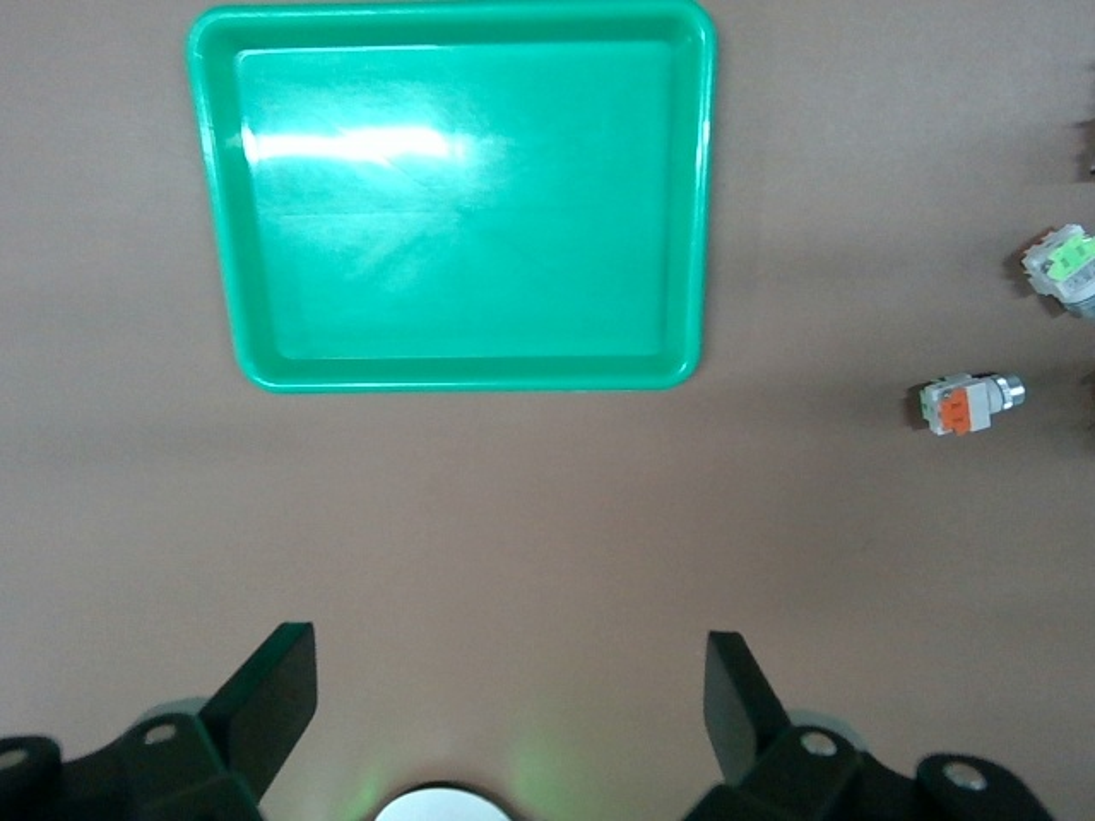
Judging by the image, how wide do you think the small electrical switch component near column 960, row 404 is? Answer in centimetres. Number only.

4.1

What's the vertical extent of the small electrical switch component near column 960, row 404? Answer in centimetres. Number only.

3.1

